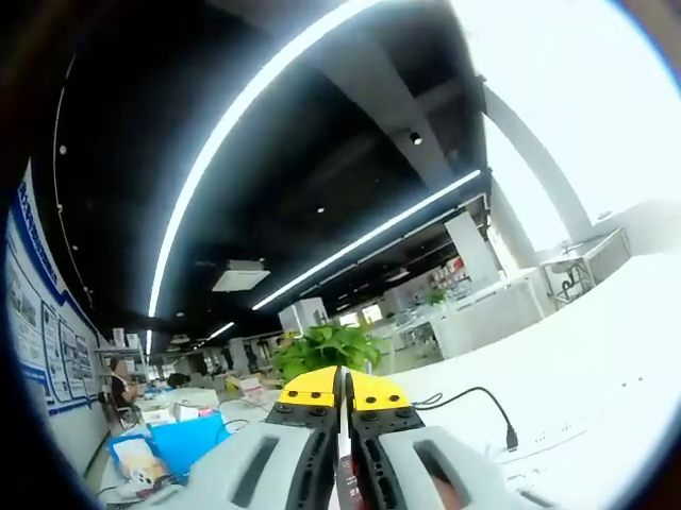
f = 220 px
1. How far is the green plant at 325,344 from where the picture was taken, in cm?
Approximately 60.6 cm
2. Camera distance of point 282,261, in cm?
Approximately 404.1 cm
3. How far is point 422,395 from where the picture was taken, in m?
Approximately 0.541 m
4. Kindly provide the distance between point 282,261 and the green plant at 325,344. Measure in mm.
Approximately 3661 mm
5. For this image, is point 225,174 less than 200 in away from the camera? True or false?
True
